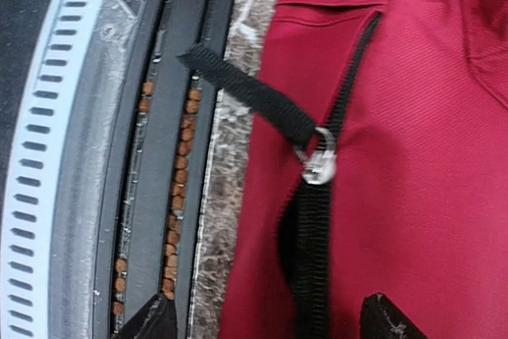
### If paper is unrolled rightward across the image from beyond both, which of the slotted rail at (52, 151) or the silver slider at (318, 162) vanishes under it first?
The slotted rail

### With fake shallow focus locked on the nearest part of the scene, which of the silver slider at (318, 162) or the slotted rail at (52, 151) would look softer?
The slotted rail

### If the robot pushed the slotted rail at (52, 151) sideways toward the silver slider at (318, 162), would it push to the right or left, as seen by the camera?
Right

